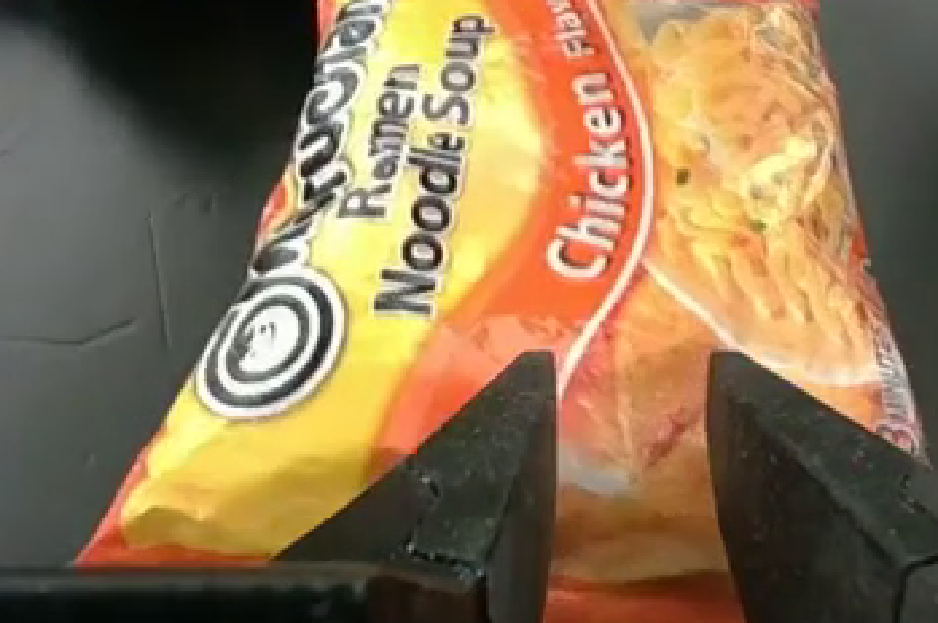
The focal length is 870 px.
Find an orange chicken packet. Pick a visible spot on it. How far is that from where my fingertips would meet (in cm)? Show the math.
Where the fingertips would meet: at (634, 388), depth: about 11.0 cm
Orange chicken packet: at (573, 256), depth: about 12.0 cm
Ahead = object depth - fingertip depth = 12.0 - 11.0 = 1.0 cm
Right of the fingertips: about -0.7 cm
Down from the fingertips: about -1.6 cm
Straight-line distance = sqrt(ahead^2 + right^2 + down^2) = sqrt(1.0^2 + (-0.7)^2 + (-1.6)^2) = 2.0 cm
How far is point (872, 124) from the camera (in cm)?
19.9
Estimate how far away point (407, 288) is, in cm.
11.6
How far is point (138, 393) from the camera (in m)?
0.150
